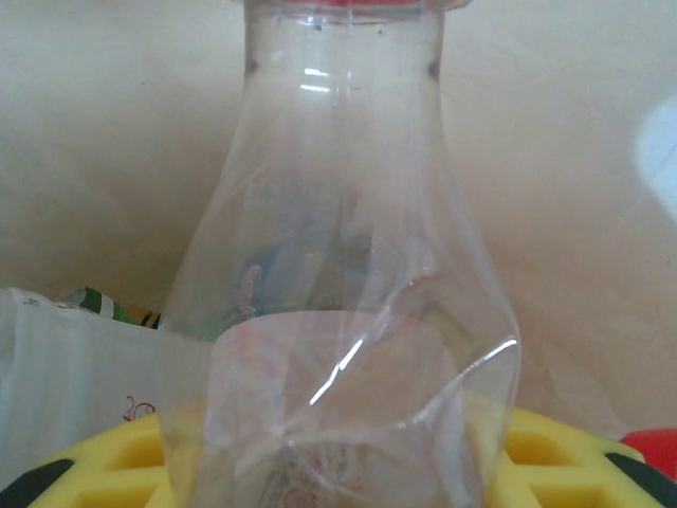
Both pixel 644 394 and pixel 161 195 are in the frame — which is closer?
pixel 161 195

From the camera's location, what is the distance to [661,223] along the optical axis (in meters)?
0.424

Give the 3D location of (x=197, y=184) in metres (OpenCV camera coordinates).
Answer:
(-0.106, -0.056, 0.326)

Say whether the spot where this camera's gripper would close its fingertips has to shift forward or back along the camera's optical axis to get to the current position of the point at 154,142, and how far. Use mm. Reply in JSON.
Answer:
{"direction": "forward", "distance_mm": 235}

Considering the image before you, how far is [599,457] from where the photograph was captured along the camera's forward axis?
0.202 ft

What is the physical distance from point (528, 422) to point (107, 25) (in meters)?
0.320

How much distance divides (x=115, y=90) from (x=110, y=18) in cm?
6.5

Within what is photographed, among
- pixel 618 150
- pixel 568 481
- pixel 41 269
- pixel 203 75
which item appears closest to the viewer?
pixel 568 481

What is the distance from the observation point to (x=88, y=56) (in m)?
0.284

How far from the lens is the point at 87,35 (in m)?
0.269

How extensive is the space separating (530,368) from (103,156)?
0.379 m

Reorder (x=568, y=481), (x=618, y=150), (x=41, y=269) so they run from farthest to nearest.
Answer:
1. (x=618, y=150)
2. (x=41, y=269)
3. (x=568, y=481)

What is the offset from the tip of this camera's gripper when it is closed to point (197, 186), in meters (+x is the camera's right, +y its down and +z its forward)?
(-0.107, -0.089, 0.232)

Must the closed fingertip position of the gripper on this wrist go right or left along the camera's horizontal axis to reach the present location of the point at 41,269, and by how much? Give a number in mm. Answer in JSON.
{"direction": "left", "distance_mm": 202}

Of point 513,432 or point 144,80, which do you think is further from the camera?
point 144,80

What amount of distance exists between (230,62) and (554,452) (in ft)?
1.104

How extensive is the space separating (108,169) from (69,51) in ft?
0.265

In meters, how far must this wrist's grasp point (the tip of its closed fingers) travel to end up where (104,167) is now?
0.296

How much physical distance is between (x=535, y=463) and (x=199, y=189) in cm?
30.4

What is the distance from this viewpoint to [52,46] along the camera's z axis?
0.269 meters

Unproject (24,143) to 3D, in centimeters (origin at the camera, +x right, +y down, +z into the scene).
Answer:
(-22.7, -8.3, 30.4)

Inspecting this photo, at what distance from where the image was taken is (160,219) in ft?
1.014

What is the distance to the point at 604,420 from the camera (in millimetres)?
345

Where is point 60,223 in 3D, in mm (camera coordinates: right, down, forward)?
(-194, -23, 294)

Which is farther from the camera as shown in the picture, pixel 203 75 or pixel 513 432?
pixel 203 75

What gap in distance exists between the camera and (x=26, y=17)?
250 mm

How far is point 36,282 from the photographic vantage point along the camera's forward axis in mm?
281
